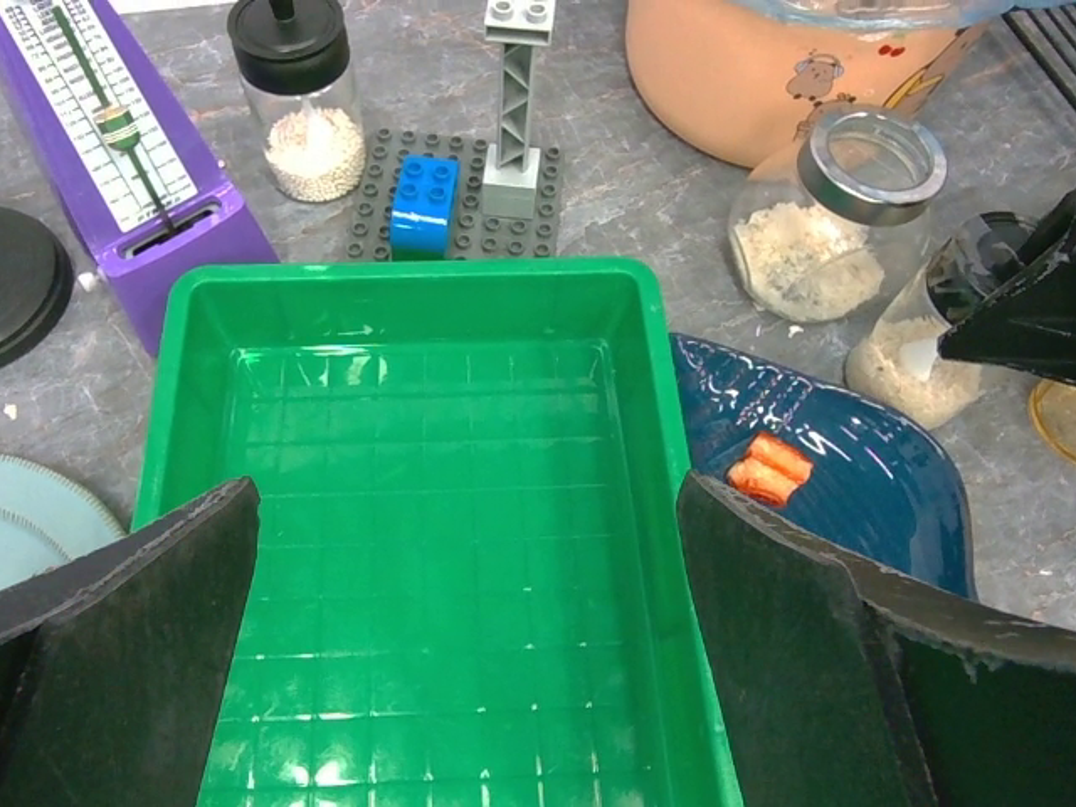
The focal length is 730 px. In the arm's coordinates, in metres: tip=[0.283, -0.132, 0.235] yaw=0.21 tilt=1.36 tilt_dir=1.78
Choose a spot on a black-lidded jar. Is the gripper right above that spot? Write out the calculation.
Black-lidded jar: at (316, 91)
Where the gripper would land: (462, 664)
Offset right in the picture ≈ -0.082 m
Offset up in the picture ≈ 0.282 m
Picture right, in the arm's axes = (cos(yaw), sin(yaw)) = (cos(0.21), sin(0.21)) = (0.978, 0.208)
Picture up, in the arm's axes = (-sin(yaw), cos(yaw)) = (-0.208, 0.978)
Move = offset right · picture right + offset up · picture up = -0.082 · (0.978, 0.208) + 0.282 · (-0.208, 0.978) = (-0.139, 0.259) m
New position = tip + move = (0.283, -0.132) + (-0.139, 0.259) = (0.144, 0.127) m
Distance to move = √((-0.139)² + 0.259²) = 0.294 m
Lined up (within 0.02 m)? 0.294 ≥ 0.02, so no
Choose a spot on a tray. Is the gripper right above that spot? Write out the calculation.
Tray: at (434, 399)
Where the gripper would land: (462, 664)
Offset right in the picture ≈ -0.016 m
Offset up in the picture ≈ 0.138 m
Picture right, in the arm's axes = (cos(yaw), sin(yaw)) = (cos(0.21), sin(0.21)) = (0.978, 0.208)
Picture up, in the arm's axes = (-sin(yaw), cos(yaw)) = (-0.208, 0.978)
Move = offset right · picture right + offset up · picture up = -0.016 · (0.978, 0.208) + 0.138 · (-0.208, 0.978) = (-0.044, 0.132) m
New position = tip + move = (0.283, -0.132) + (-0.044, 0.132) = (0.239, 0.000) m
Distance to move = √((-0.044)² + 0.132²) = 0.139 m
Lined up (within 0.02 m)? 0.139 ≥ 0.02, so no
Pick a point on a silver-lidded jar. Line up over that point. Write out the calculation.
Silver-lidded jar: at (831, 222)
Where the gripper would land: (462, 664)
Offset right in the picture ≈ 0.185 m
Offset up in the picture ≈ 0.199 m
Picture right, in the arm's axes = (cos(yaw), sin(yaw)) = (cos(0.21), sin(0.21)) = (0.978, 0.208)
Picture up, in the arm's axes = (-sin(yaw), cos(yaw)) = (-0.208, 0.978)
Move = offset right · picture right + offset up · picture up = 0.185 · (0.978, 0.208) + 0.199 · (-0.208, 0.978) = (0.140, 0.233) m
New position = tip + move = (0.283, -0.132) + (0.140, 0.233) = (0.423, 0.101) m
Distance to move = √(0.140² + 0.233²) = 0.272 m
Already lined up (within 0.02 m)? 0.272 ≥ 0.02, so no
